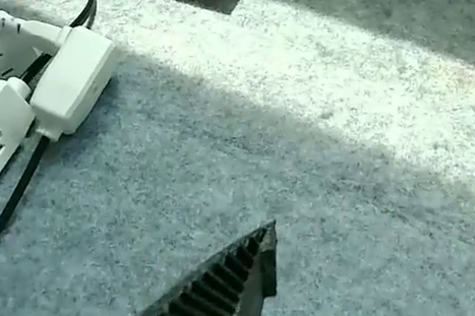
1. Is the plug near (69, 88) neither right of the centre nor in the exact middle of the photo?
yes
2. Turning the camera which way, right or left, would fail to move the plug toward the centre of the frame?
right
